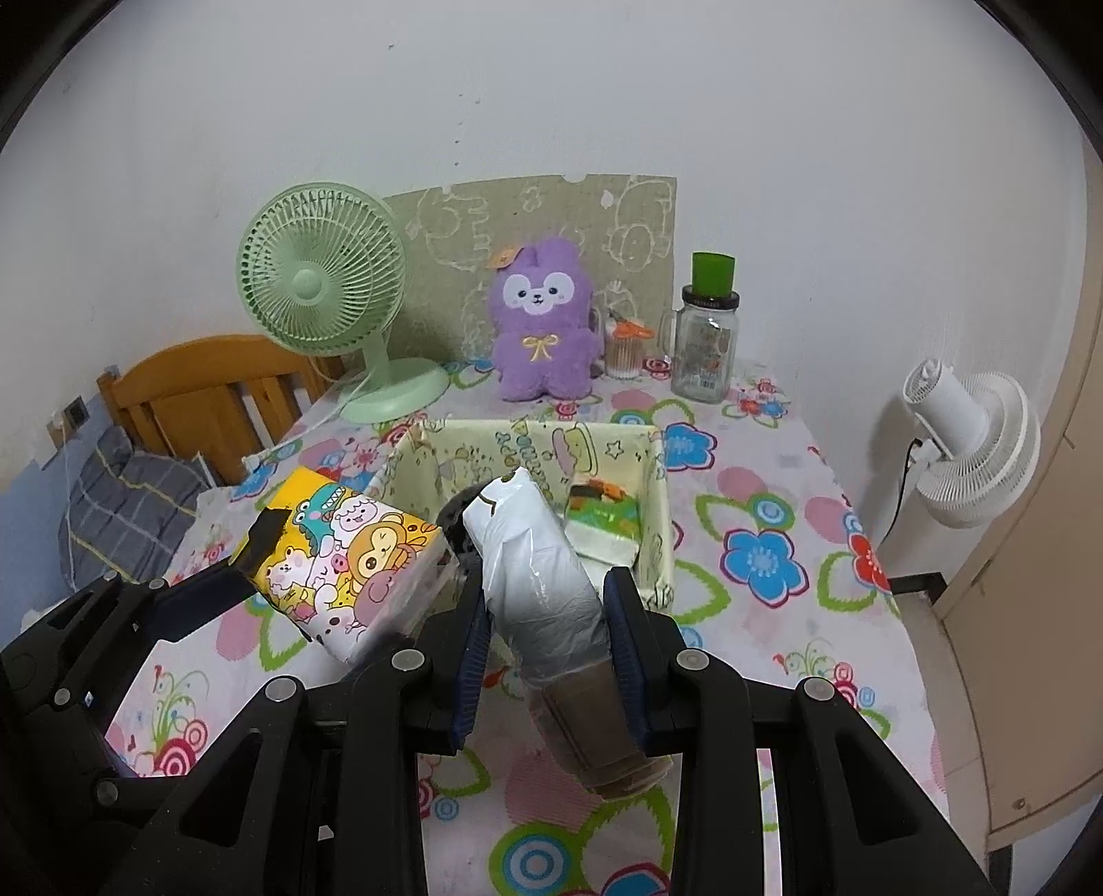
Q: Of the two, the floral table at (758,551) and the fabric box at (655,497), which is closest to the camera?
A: The fabric box
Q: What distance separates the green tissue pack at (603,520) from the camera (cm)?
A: 27.7 cm
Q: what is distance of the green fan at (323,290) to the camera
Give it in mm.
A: 379 mm
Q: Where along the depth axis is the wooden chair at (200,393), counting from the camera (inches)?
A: 27.6 in
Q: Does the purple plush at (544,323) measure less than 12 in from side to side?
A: Yes
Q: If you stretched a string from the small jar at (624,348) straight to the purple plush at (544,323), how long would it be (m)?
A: 0.118 m
